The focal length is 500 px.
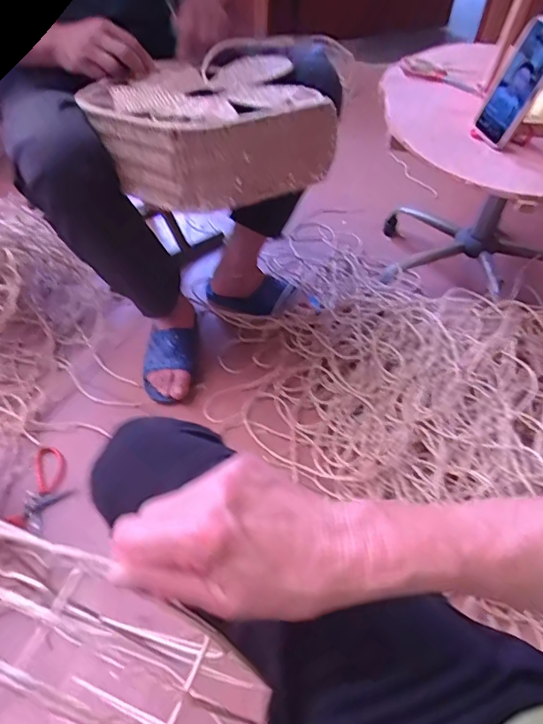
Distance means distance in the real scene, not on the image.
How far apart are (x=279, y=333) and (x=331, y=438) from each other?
0.267 m

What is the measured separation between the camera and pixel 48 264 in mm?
1067

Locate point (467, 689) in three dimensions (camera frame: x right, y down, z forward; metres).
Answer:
(0.130, 0.217, 0.329)

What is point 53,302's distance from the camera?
3.551 ft

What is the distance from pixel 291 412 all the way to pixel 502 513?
65.9 centimetres

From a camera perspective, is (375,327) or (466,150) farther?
(375,327)

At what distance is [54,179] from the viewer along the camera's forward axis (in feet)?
2.073

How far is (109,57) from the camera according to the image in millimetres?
736

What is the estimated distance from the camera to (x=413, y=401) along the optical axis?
838 millimetres

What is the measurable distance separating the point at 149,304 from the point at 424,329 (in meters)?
0.507

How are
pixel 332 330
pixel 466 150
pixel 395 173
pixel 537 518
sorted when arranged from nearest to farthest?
pixel 537 518, pixel 466 150, pixel 332 330, pixel 395 173

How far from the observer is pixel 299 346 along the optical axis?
1031 millimetres

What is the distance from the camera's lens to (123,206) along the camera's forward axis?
77.0cm

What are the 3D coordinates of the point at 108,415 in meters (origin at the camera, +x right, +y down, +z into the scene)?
(-0.307, 0.101, 0.936)

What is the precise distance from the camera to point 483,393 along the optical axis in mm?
807

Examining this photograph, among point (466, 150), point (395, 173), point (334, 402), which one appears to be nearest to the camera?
point (466, 150)

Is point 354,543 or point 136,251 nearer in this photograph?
point 354,543

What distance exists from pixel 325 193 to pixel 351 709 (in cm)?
120.8

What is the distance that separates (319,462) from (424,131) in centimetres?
57.0

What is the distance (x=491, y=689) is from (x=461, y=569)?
12.9 cm

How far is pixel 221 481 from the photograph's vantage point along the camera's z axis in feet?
0.852

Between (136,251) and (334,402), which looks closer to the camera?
(136,251)

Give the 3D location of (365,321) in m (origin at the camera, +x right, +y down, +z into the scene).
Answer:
(0.189, -0.081, 0.999)
